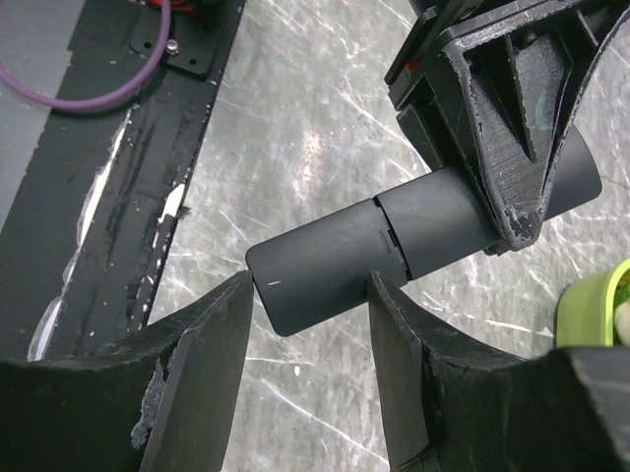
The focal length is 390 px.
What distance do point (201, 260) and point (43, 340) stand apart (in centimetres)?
12.9

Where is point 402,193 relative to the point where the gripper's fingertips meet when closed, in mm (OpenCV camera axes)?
(38, -35, 9)

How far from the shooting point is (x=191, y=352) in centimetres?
8.2

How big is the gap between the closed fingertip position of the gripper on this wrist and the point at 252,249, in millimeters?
26

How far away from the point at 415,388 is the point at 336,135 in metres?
0.353

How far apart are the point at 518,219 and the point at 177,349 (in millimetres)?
133

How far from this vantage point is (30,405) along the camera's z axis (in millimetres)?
43

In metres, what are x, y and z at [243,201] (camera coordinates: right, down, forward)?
(-0.073, -0.030, 0.358)

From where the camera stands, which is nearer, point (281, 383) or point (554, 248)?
point (281, 383)

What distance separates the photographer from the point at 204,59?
1.179ft

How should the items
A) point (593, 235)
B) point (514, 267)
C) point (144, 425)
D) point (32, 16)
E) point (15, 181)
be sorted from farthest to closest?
point (593, 235) → point (514, 267) → point (32, 16) → point (15, 181) → point (144, 425)

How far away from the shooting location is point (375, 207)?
15.9 cm

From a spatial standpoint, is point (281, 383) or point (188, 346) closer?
point (188, 346)

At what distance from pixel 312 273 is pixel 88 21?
34.1 cm

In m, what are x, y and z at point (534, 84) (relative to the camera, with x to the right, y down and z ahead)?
(0.085, -0.060, 0.154)

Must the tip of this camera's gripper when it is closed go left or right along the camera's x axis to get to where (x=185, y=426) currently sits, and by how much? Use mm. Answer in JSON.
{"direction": "left", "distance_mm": 23}

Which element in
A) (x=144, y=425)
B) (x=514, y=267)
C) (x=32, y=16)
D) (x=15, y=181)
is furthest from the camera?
(x=514, y=267)

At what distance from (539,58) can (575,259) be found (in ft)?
1.322

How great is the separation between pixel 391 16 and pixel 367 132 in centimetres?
15.3

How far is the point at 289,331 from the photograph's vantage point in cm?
15.4

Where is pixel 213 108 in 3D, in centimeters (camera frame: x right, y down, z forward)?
(-10.3, -11.8, 36.3)

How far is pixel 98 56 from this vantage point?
13.15 inches

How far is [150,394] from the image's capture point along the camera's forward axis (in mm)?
64

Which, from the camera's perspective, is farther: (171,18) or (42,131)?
(171,18)

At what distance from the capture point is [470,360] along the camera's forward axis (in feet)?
0.218

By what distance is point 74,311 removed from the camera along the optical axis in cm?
30.0

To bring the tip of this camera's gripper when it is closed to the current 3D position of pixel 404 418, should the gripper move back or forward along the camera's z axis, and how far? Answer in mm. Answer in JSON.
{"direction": "back", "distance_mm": 69}
